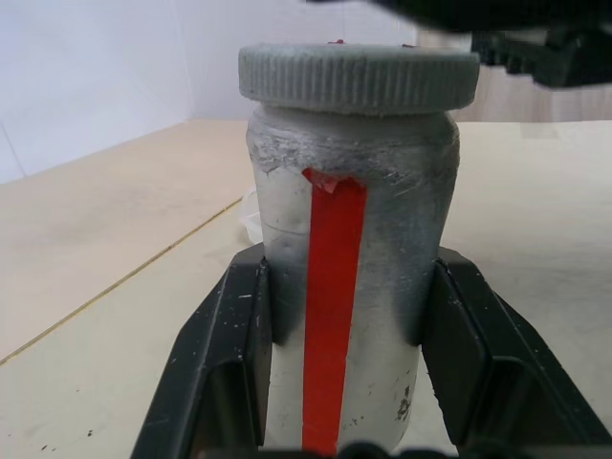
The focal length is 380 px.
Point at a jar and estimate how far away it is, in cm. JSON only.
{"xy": [346, 287], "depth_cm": 7.2}
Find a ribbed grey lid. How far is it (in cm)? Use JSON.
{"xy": [359, 76], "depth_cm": 5.8}
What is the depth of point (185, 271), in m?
0.286
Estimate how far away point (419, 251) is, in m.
0.072
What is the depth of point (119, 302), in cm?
25.7
